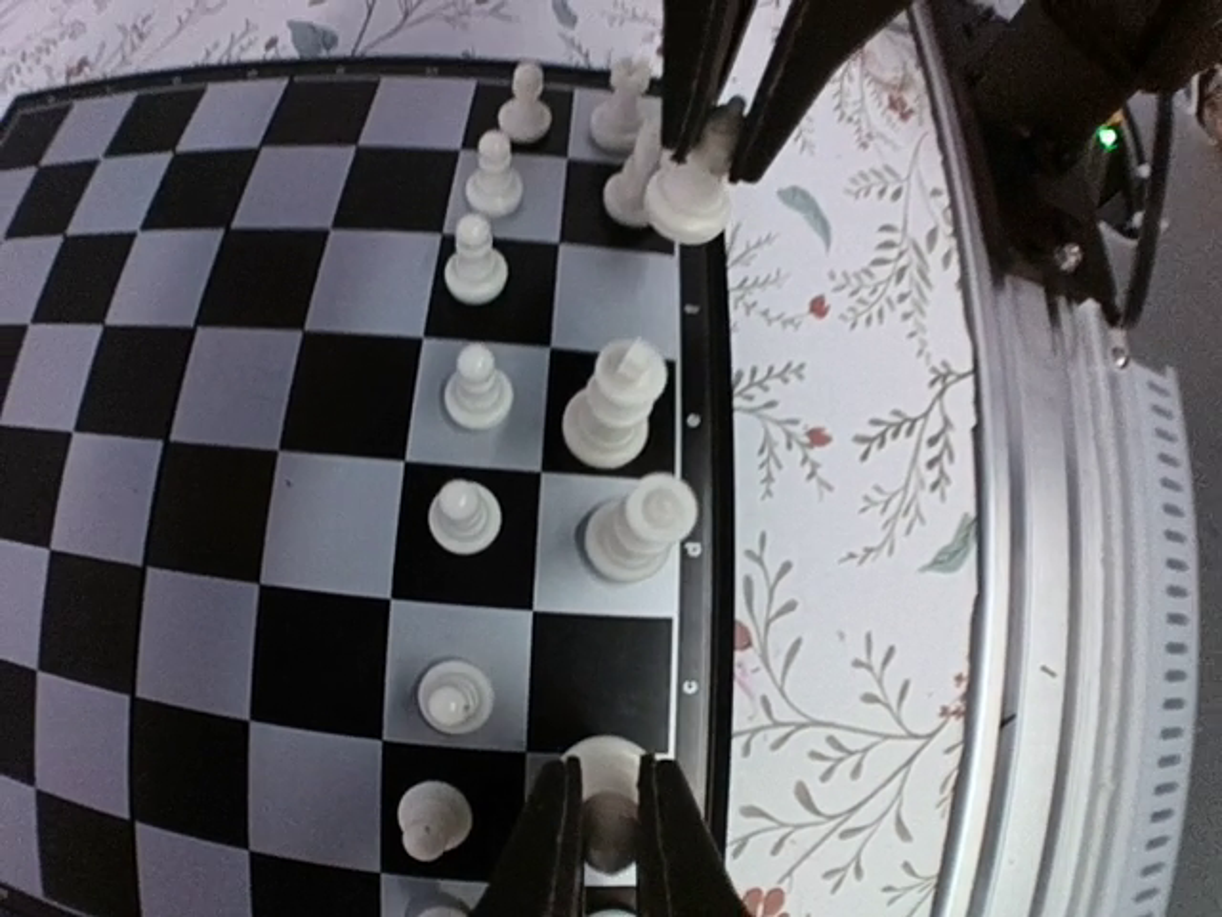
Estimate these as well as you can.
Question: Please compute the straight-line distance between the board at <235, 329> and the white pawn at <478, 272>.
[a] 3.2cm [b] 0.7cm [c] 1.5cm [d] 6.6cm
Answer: d

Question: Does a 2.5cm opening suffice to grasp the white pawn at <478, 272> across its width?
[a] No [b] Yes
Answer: b

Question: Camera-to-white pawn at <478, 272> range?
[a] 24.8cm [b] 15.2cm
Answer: b

